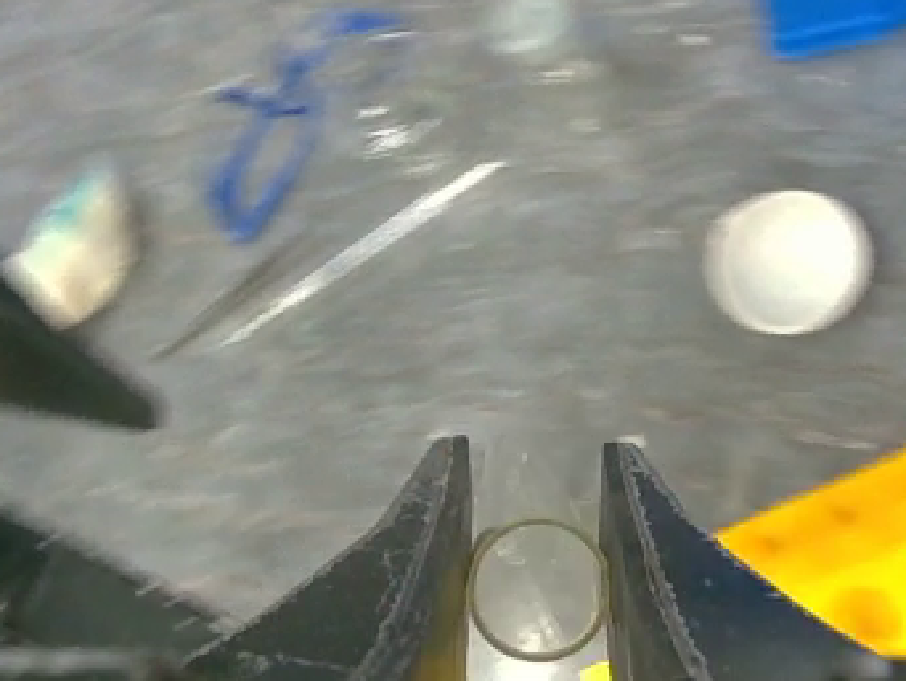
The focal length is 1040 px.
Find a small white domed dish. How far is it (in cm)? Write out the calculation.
Pixel: (790, 250)
Endpoints: (705, 263), (872, 263)
Size in pixels = 872 - 705 = 167 px
Real size ≈ 7.6 cm
Depth = focal length * real size / size in pixels = 1040 * 7.6 / 167 = 47.3 cm
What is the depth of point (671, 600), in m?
0.09
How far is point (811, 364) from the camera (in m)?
0.46
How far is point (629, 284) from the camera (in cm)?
50.0
